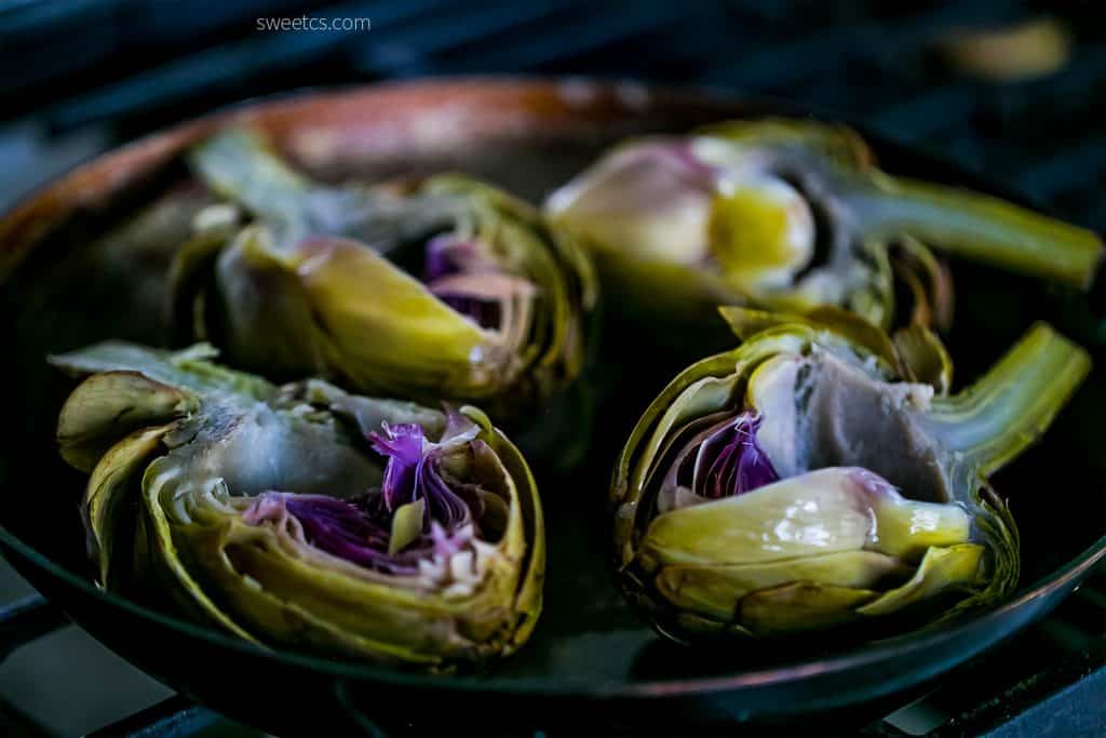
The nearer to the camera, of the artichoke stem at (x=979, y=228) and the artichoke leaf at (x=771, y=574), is the artichoke leaf.
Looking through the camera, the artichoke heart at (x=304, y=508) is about 15 in away.
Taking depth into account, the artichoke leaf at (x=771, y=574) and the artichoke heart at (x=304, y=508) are 4 in apart.
